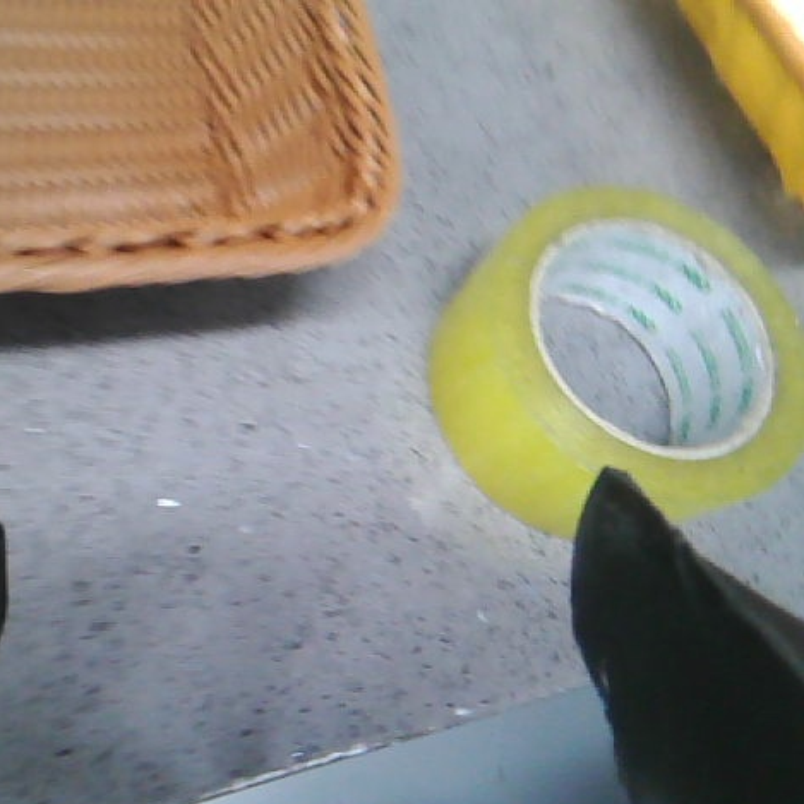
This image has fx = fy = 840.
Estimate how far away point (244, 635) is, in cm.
23.7
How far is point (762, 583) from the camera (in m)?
0.28
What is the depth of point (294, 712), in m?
0.23
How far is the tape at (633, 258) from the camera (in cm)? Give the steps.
Actual size ≈ 11.8 cm
Edge pixels: (431, 384), (801, 329)
Apparent size = √((801 - 431)² + (384 - 329)²) = 374 px
Depth = focal length × actual size / apparent size = 840 × 11.8 / 374 = 26.5 cm
